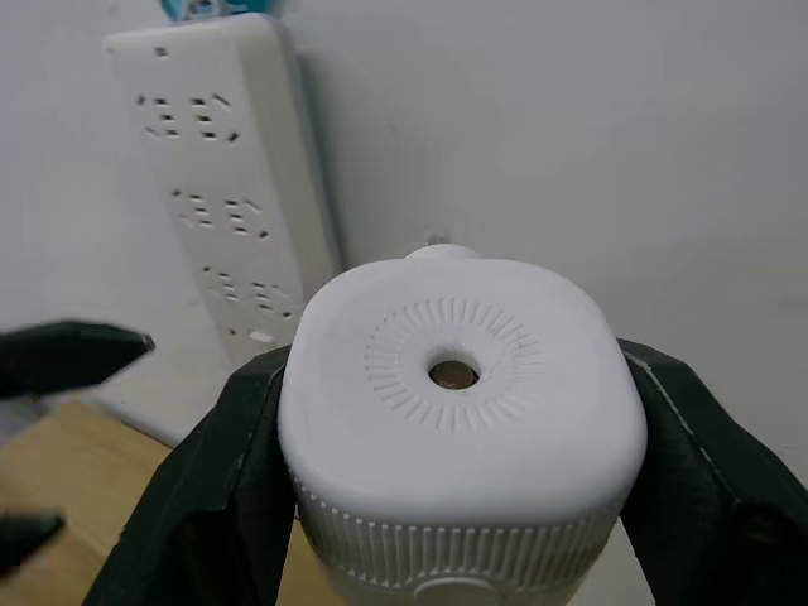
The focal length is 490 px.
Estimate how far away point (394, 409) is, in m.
0.071
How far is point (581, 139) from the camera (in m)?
0.155
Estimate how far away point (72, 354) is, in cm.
17.5
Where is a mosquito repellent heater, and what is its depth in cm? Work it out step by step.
Location: (463, 422)
Endpoints: (279, 425), (644, 425)
Size in pixels = 644 − 279 = 365 px
Real size ≈ 5.1 cm
Distance = focal length × real size / size in pixels = 490 × 5.1 / 365 = 6.8 cm
